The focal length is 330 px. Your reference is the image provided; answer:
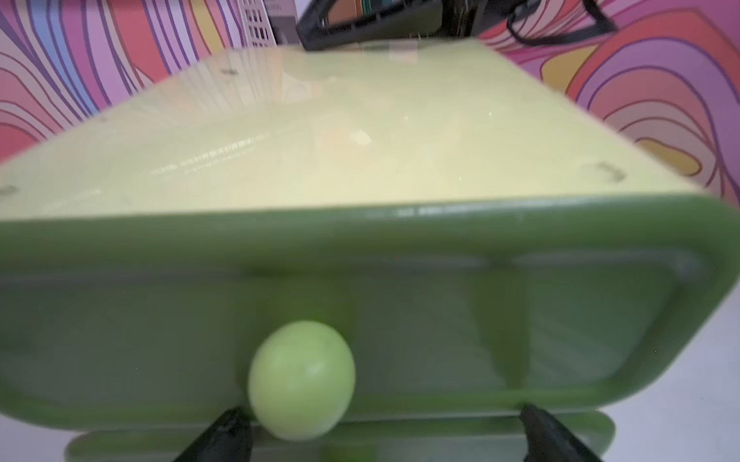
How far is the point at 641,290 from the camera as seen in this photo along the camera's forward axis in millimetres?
69

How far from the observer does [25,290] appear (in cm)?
7.0

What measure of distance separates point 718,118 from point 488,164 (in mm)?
602

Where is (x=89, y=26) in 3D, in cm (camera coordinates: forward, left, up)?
(45.0, 36.7, 24.9)

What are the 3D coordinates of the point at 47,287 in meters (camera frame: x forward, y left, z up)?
(0.069, 0.066, -0.011)

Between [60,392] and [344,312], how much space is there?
82 mm

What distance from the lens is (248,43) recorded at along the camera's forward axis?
557mm

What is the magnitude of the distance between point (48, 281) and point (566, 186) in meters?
0.106

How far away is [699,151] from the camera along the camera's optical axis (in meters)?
0.469

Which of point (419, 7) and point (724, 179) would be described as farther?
point (724, 179)

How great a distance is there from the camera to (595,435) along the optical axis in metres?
0.104

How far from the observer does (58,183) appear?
0.256ft

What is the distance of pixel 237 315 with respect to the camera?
0.073 metres

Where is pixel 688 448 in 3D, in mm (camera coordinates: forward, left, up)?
(220, -230, -147)

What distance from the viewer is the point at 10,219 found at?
6.6 centimetres

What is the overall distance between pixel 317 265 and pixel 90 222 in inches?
1.73

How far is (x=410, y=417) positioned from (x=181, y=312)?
0.066 m

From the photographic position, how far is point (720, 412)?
23.7 cm

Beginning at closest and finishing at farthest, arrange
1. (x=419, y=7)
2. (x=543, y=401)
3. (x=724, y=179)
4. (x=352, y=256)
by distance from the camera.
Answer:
(x=352, y=256), (x=543, y=401), (x=419, y=7), (x=724, y=179)

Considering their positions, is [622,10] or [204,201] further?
[622,10]

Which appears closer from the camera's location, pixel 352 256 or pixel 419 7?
pixel 352 256

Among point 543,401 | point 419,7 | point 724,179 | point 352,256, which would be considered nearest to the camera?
point 352,256
